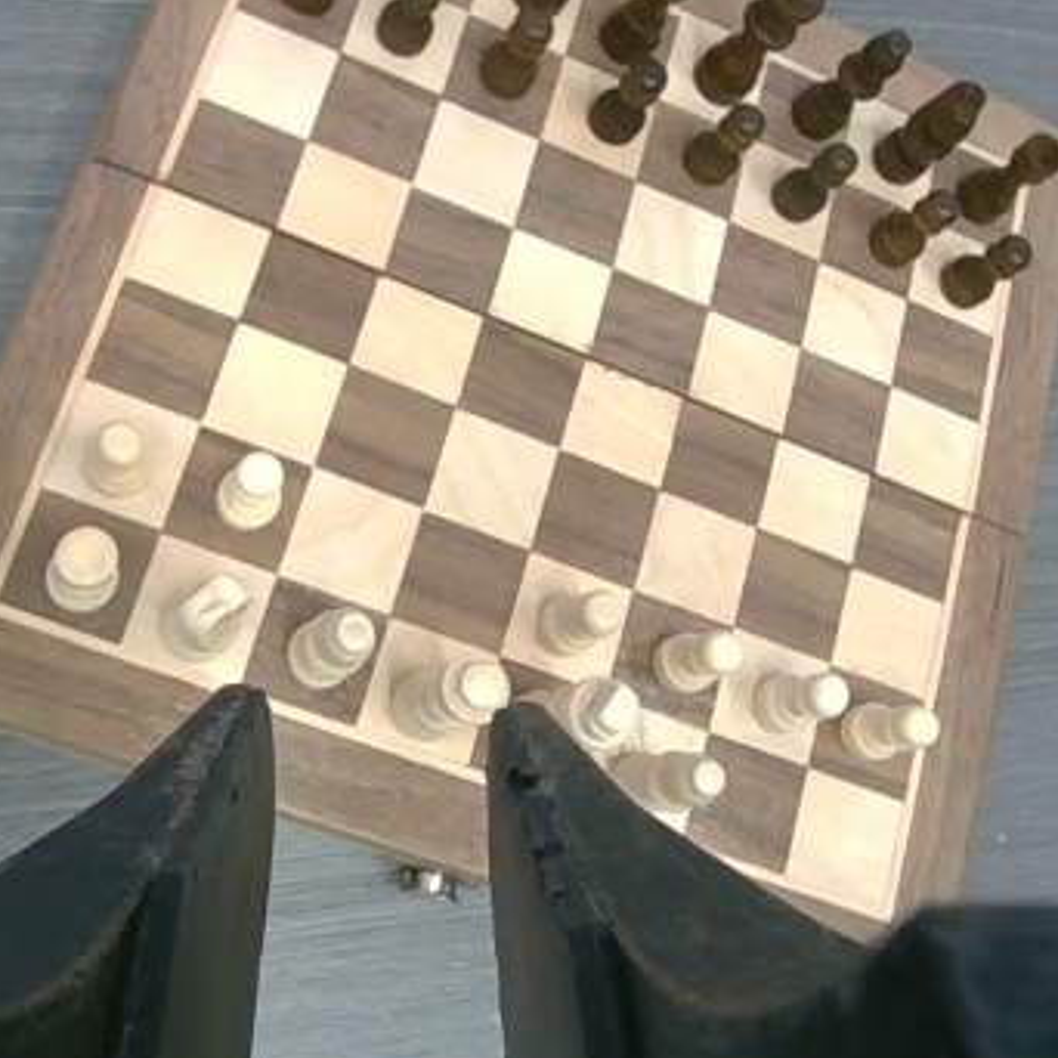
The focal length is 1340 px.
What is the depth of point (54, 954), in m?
0.076
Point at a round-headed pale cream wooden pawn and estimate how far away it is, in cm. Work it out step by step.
Pixel: (883, 728)
Opposite edges: (839, 731), (938, 731)
Size in pixels = 938 - 839 = 99 px
Physical size ≈ 2.6 cm
Distance from the camera = focal length × physical size / size in pixels = 1340 × 2.6 / 99 = 35.2 cm
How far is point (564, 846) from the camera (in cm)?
9.8
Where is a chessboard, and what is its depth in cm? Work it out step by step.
Pixel: (573, 382)
Opposite edges: (58, 223), (1022, 559)
Size in pixels = √((1022 - 58)² + (559 - 223)²) = 1021 px
Physical size ≈ 28.9 cm
Distance from the camera = focal length × physical size / size in pixels = 1340 × 28.9 / 1021 = 37.9 cm
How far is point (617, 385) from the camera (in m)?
0.372
